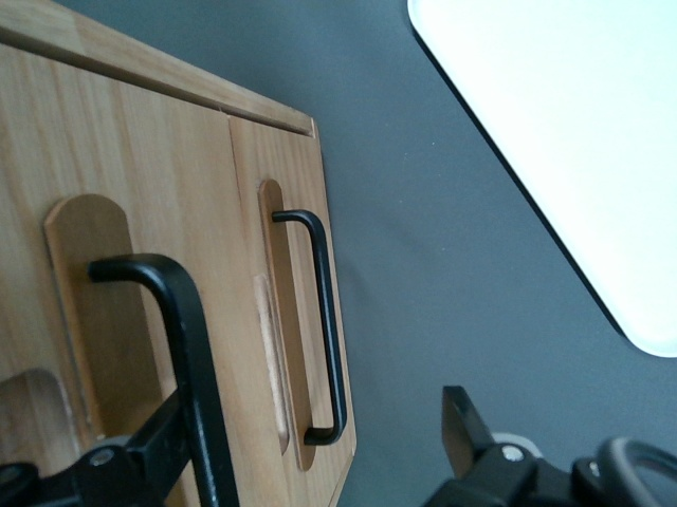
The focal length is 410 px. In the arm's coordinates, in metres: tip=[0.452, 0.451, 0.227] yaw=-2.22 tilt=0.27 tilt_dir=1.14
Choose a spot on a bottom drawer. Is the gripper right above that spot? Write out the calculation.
Bottom drawer: pixel (302, 189)
Where the gripper would land: (401, 262)
Gap right in the picture ≈ -0.072 m
Gap up in the picture ≈ 0.072 m
Picture right, in the arm's axes = (cos(yaw), sin(yaw)) = (cos(-2.22), sin(-2.22)) = (-0.605, -0.797)
Picture up, in the arm's axes = (-sin(yaw), cos(yaw)) = (0.797, -0.605)
Move = gap right * picture right + gap up * picture up = -0.072 * (-0.605, -0.797) + 0.072 * (0.797, -0.605) = (0.101, 0.014) m
Goal = tip + move = (0.452, 0.451) + (0.101, 0.014) = (0.553, 0.465) m
Length of the move = sqrt(0.101^2 + 0.014^2) = 0.102 m
Lined up (within 0.02 m)? 0.102 >= 0.02, so no
